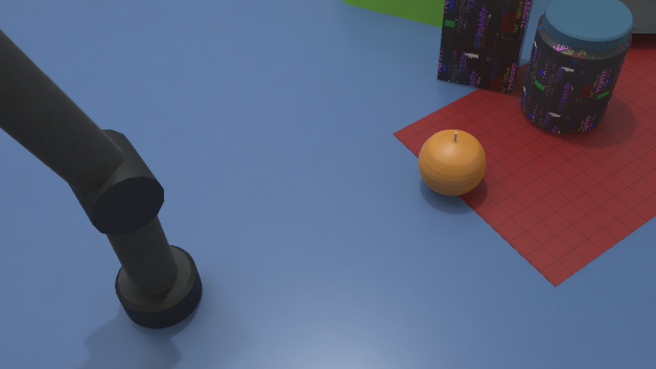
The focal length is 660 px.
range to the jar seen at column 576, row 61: 61.5 centimetres
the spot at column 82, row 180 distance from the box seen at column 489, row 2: 43.6 centimetres
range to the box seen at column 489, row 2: 66.2 centimetres
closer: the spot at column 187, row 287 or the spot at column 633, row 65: the spot at column 187, row 287
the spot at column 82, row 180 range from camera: 43.1 centimetres
